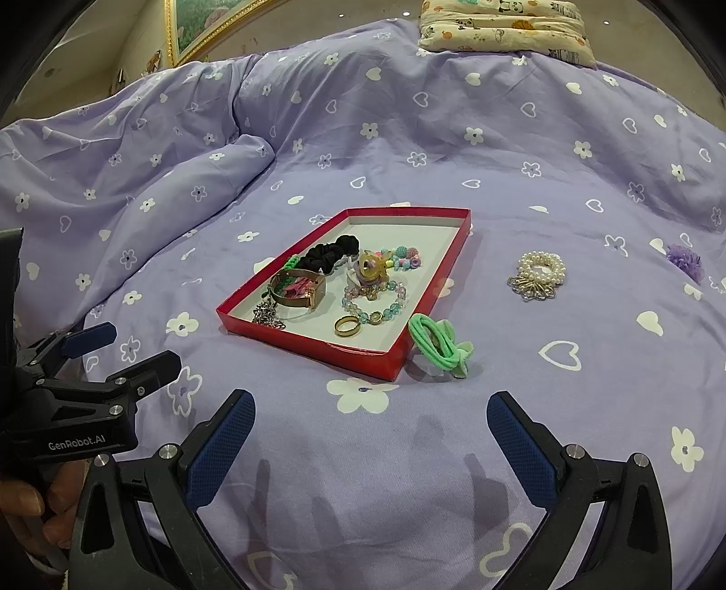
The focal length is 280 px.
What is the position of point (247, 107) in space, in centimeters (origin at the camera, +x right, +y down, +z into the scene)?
(-39.6, -66.8, 67.1)

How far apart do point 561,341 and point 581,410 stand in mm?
72

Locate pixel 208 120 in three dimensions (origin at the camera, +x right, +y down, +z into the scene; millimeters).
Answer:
(-559, -664, 680)

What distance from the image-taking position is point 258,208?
583 mm

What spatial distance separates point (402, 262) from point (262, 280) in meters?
0.172

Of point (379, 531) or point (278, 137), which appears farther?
point (278, 137)

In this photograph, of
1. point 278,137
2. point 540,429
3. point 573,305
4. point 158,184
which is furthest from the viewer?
point 278,137

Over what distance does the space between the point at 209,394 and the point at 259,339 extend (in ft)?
0.273

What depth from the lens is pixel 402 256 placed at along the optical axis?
0.335 meters

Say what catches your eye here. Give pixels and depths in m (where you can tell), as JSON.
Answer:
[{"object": "silver flower", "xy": [539, 272], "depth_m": 0.267}, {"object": "red tray", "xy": [317, 347], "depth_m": 0.202}, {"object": "gold ring", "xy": [348, 325]}, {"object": "patterned pillow", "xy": [504, 25]}, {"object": "green hair tie", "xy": [438, 342]}]

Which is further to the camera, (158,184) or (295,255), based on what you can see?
(158,184)

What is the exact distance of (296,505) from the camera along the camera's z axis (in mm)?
114

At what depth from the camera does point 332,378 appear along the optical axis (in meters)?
0.179

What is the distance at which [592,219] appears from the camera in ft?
1.081

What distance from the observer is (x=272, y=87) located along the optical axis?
1.968ft

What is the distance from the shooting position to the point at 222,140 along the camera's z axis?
748 mm

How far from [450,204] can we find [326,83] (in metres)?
0.479

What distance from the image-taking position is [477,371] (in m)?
0.181
